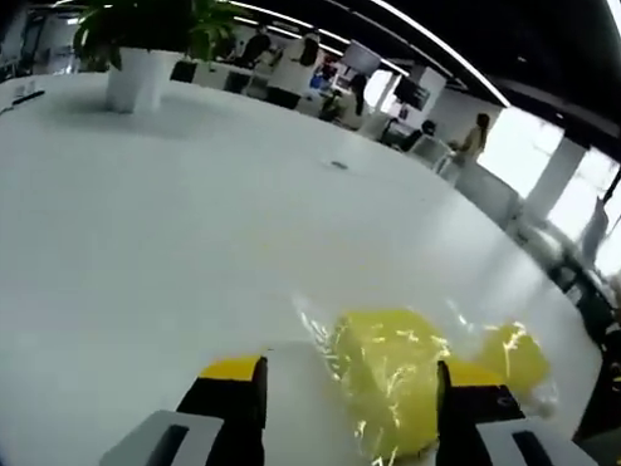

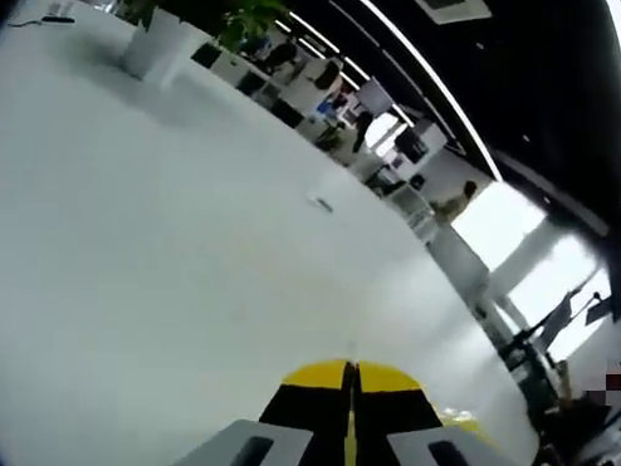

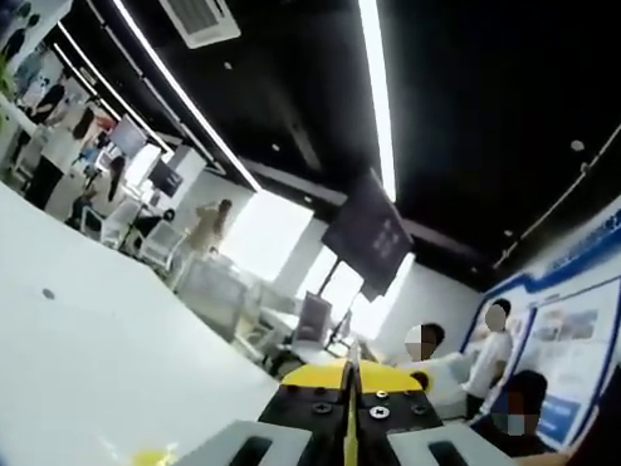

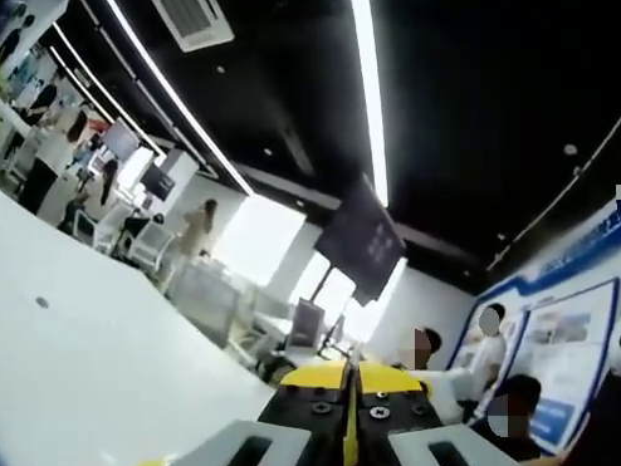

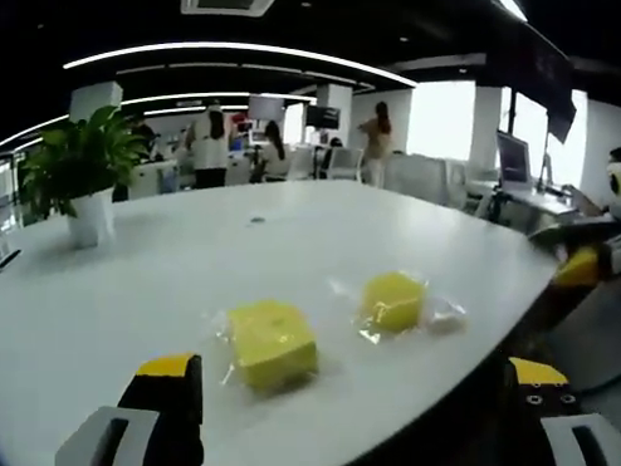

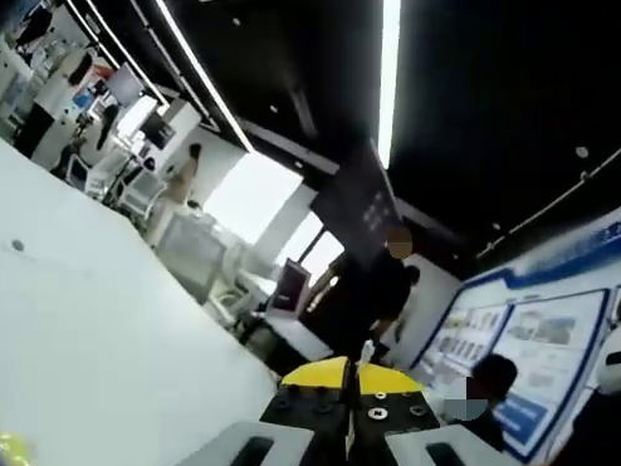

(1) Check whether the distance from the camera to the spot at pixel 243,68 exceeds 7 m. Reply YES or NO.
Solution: NO
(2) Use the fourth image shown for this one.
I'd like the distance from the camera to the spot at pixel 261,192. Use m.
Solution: 5.969
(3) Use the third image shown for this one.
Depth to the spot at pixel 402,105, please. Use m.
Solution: 2.113
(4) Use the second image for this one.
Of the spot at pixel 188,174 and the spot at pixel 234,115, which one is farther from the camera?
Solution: spot at pixel 234,115
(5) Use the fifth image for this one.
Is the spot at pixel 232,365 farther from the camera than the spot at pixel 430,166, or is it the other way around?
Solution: spot at pixel 430,166
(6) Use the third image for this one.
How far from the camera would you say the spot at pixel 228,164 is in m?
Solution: 5.916
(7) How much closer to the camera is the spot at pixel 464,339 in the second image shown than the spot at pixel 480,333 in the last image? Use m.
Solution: 1.880
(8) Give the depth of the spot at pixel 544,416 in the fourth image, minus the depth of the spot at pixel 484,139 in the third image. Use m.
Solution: -1.092
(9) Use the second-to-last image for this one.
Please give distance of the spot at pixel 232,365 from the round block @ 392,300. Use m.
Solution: 0.190
